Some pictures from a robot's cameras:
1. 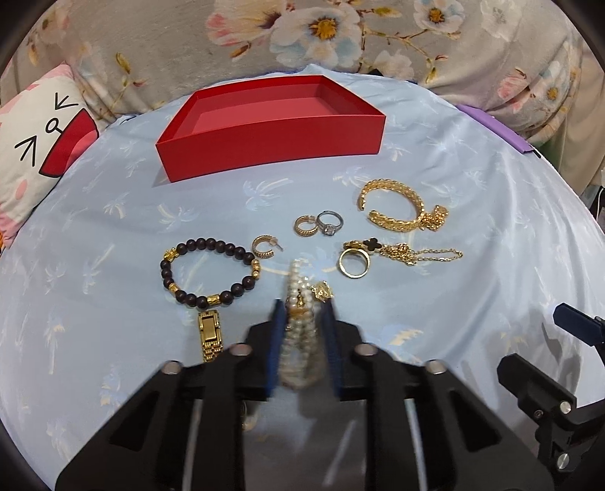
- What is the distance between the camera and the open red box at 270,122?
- approx. 19.4 cm
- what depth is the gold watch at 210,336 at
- approx. 11.3 cm
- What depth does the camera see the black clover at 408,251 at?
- approx. 15.4 cm
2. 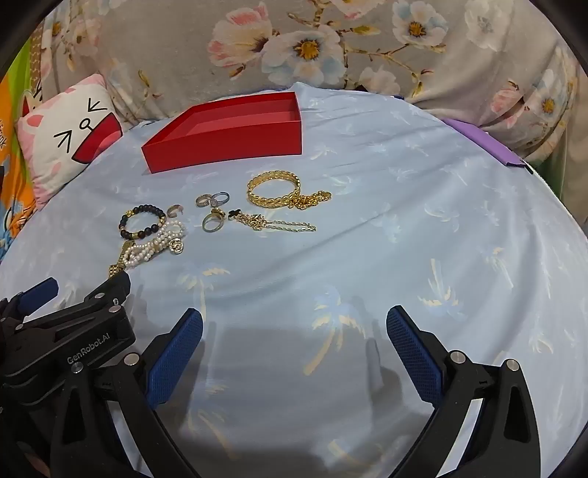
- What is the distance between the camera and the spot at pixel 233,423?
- approx. 9.2 cm
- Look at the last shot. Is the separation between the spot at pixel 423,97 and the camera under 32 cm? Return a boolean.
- false
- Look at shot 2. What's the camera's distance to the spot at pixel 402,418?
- approx. 8.8 cm
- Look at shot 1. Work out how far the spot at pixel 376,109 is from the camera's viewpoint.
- approx. 22.2 cm
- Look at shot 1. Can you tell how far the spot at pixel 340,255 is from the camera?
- approx. 15.4 cm
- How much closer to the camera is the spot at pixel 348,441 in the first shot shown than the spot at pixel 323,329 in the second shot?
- 5.0 cm
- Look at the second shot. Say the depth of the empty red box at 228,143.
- approx. 27.5 cm
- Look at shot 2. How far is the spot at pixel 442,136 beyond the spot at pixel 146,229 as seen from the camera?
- approx. 19.1 cm
